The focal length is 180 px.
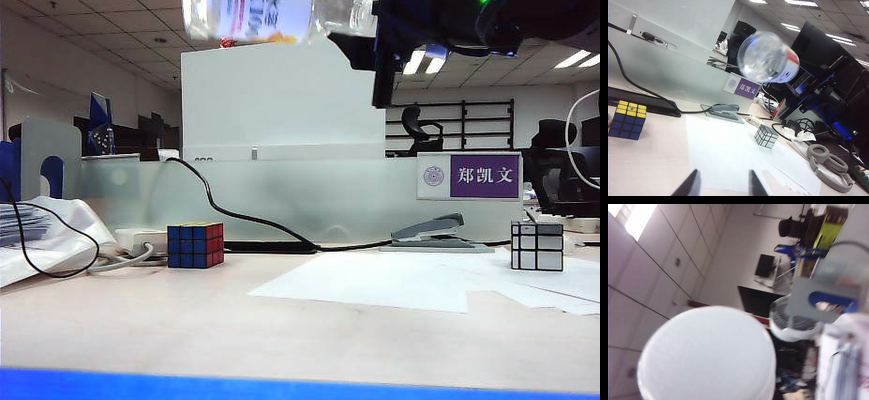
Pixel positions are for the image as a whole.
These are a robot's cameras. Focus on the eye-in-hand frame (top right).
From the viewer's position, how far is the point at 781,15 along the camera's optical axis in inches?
256.47

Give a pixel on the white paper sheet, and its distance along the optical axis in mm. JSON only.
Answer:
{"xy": [730, 151], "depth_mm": 546}

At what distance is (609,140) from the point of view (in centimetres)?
37.3

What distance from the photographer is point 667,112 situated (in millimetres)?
574

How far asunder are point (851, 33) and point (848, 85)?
4.834m

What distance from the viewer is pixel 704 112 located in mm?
710

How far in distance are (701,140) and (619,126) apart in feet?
0.686

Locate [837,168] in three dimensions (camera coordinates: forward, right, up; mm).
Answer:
(753, 388, -285)

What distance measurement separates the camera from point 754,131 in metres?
0.774

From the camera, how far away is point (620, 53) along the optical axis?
56.6cm

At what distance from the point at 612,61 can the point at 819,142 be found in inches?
37.06

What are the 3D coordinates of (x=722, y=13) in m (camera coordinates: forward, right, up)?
(0.777, -0.084, 0.356)

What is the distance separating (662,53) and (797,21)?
659.2 cm

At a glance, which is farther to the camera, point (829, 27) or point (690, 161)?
point (829, 27)

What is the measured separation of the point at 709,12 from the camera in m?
0.760

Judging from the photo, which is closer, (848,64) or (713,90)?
(848,64)

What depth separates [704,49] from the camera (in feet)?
2.669
